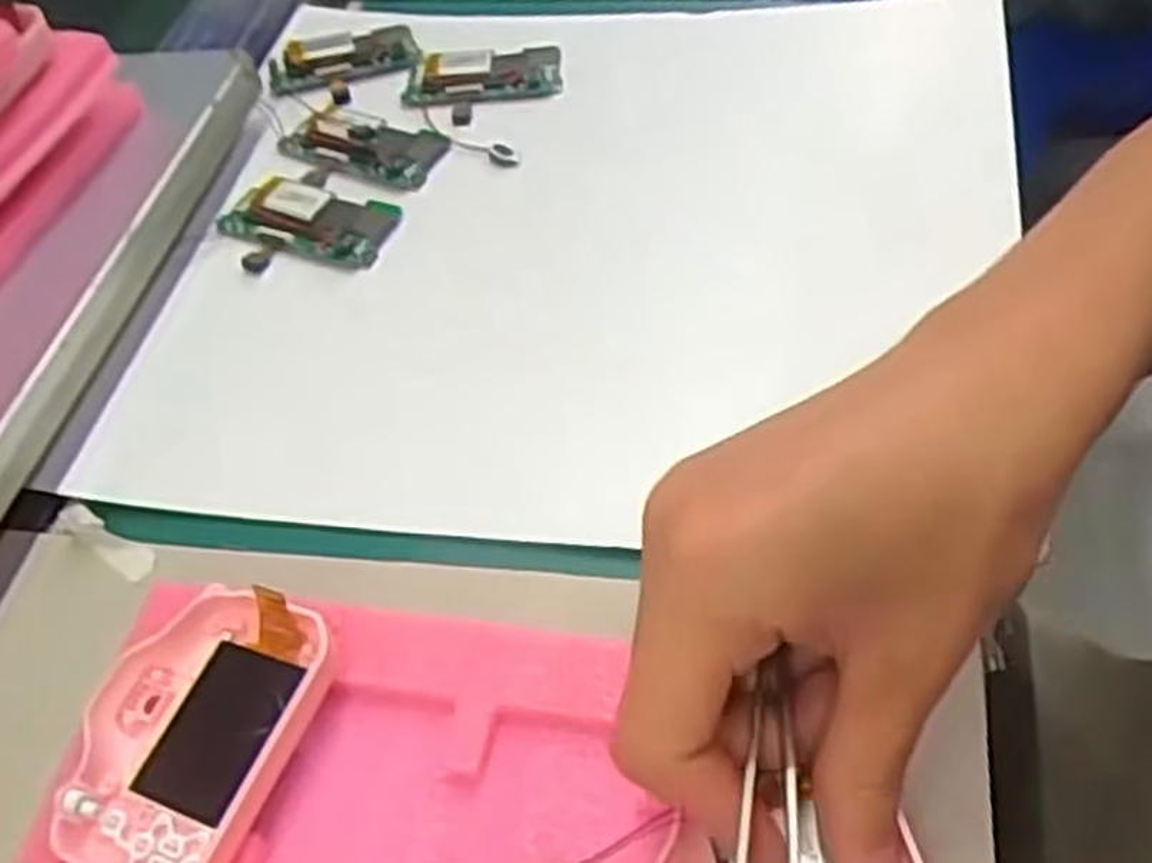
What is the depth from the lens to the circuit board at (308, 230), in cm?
47.1
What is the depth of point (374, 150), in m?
0.496
